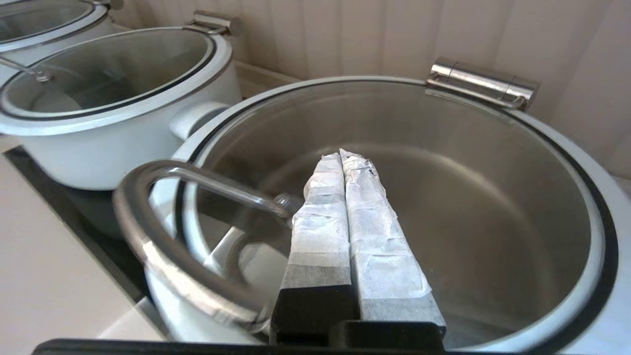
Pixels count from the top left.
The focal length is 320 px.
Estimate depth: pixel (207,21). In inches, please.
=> 21.6
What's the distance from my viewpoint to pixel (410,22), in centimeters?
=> 41.0
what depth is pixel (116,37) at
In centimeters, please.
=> 54.6
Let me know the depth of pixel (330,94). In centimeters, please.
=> 36.9
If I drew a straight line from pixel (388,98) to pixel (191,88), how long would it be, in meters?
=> 0.249
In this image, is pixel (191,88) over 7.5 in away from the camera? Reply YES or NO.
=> YES
